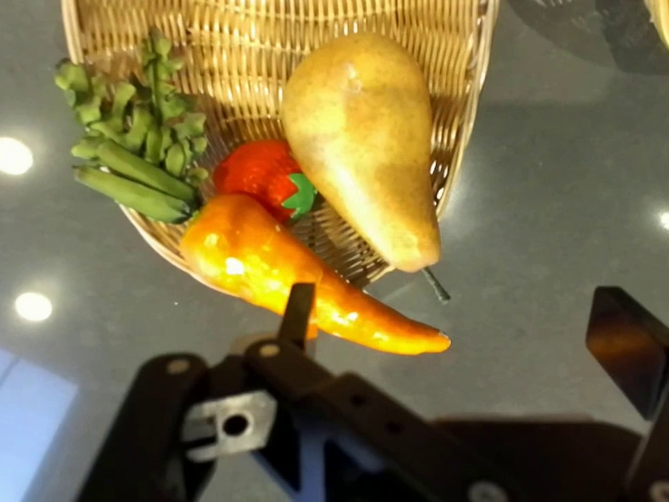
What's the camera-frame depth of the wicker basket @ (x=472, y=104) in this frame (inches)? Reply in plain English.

The wicker basket @ (x=472, y=104) sits 8.3 inches from the camera.

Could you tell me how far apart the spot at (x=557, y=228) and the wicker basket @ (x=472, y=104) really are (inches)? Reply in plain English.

From the spot at (x=557, y=228) to the wicker basket @ (x=472, y=104) it is 5.5 inches.

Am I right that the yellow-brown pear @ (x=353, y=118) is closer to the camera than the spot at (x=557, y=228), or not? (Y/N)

Y

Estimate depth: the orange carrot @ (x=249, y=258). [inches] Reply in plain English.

Looking through the camera, the orange carrot @ (x=249, y=258) is about 8.3 inches away.

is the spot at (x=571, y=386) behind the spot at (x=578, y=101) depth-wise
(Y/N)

Y

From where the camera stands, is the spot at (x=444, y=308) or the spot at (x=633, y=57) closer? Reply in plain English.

Comparing the spot at (x=444, y=308) with the spot at (x=633, y=57), the nearer to the camera is the spot at (x=633, y=57).

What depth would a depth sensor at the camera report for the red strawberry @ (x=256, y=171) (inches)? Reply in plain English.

In camera coordinates, the red strawberry @ (x=256, y=171) has a depth of 9.2 inches.

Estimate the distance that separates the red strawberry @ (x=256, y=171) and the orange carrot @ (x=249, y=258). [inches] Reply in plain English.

In the real scene, the red strawberry @ (x=256, y=171) and the orange carrot @ (x=249, y=258) are separated by 1.8 inches, point to point.

